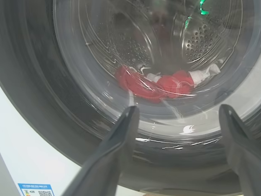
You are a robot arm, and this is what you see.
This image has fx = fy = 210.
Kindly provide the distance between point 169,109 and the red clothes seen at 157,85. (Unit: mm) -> approx. 54 millimeters
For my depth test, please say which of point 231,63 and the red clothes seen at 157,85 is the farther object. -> the red clothes seen at 157,85
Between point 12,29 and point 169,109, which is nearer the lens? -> point 12,29
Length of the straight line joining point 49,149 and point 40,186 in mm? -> approx. 125 millimeters
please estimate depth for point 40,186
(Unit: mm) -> approx. 498 millimeters
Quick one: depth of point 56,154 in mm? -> approx. 436 millimeters
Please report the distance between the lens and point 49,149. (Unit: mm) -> approx. 431 millimeters
